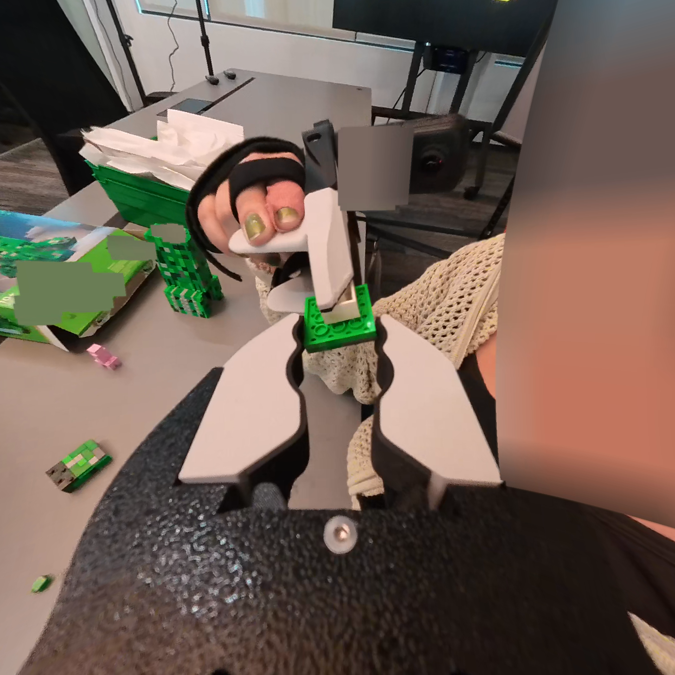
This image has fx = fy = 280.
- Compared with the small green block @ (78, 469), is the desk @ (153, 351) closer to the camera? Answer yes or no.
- no
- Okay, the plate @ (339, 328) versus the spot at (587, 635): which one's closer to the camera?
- the spot at (587, 635)
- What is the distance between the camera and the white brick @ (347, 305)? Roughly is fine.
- 12 centimeters
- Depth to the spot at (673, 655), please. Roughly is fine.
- 11 centimeters
